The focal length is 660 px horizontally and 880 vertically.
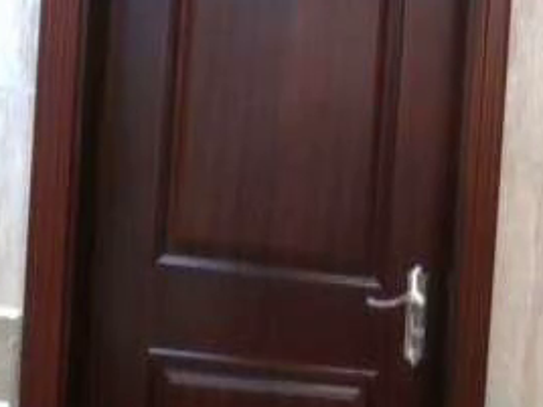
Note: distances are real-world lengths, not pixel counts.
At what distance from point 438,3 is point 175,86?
52.7 cm

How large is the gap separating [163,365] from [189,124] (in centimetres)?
34.7

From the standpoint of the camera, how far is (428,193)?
4.158 feet

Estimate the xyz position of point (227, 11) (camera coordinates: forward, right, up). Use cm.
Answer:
(130.9, -7.7, 27.4)

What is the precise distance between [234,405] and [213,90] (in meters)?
0.455

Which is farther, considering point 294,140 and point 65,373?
point 294,140

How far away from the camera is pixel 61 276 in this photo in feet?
3.848

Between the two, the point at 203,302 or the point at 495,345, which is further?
the point at 203,302

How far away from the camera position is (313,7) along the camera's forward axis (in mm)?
1304

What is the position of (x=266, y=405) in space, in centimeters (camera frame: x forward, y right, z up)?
(124.9, -0.8, -29.2)

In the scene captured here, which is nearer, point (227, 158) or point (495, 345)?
point (495, 345)

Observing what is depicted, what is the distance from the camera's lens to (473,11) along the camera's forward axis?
1201mm

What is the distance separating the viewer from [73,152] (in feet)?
3.925

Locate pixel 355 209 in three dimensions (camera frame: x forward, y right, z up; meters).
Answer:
(1.271, 0.166, -0.009)

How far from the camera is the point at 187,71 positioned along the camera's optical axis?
4.275ft

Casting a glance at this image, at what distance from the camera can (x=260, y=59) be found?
4.267 ft

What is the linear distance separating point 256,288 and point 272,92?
0.938 ft

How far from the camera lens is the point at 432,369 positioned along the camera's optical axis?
1.233 m

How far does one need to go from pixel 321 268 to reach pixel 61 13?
0.561 meters

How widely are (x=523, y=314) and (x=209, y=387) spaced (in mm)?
602

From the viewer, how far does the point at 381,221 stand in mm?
1267
